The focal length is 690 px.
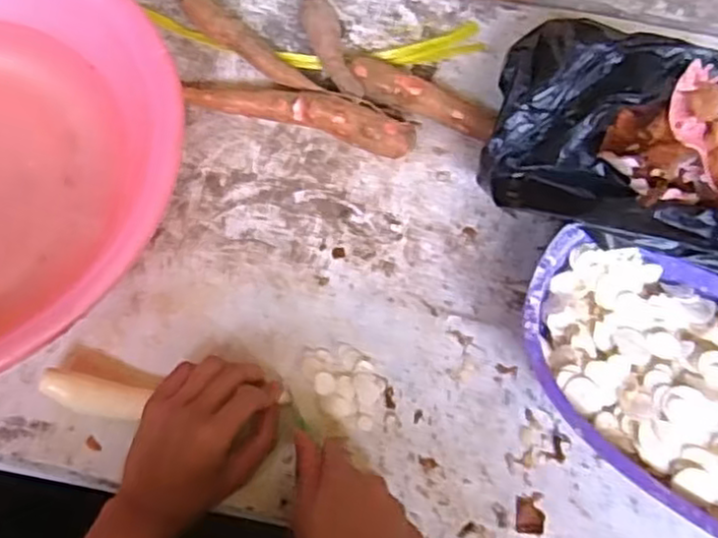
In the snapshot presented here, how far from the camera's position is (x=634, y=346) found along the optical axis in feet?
1.910

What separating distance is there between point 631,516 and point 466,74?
41.5 centimetres

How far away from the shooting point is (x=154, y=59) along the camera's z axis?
0.543 meters

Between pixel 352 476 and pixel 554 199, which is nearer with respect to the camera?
pixel 352 476

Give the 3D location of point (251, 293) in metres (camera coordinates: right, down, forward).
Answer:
(-0.095, 0.020, 0.591)

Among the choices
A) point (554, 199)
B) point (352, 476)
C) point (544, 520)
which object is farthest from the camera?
point (554, 199)

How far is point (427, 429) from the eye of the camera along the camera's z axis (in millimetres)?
581

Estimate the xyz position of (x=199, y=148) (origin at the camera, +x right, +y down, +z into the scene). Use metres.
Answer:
(-0.154, -0.116, 0.636)

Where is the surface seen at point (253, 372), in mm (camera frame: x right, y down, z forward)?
(-84, 78, 535)

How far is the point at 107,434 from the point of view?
1.764 feet

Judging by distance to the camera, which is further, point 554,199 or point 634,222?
point 554,199

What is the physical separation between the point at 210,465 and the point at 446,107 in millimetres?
385

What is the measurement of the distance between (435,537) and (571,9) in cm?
56.6

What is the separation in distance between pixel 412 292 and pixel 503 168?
5.13 inches

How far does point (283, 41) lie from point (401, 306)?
30.2 cm

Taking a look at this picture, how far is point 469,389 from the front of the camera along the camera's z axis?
0.599 m

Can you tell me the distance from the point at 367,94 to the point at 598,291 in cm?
26.6

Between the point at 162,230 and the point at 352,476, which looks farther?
the point at 162,230

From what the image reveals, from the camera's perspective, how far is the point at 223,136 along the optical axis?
0.646m

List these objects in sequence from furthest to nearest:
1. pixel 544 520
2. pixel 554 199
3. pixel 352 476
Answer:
pixel 554 199
pixel 544 520
pixel 352 476

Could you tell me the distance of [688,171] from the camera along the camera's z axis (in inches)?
24.06

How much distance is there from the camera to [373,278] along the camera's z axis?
2.023 ft

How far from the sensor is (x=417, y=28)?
2.389 feet
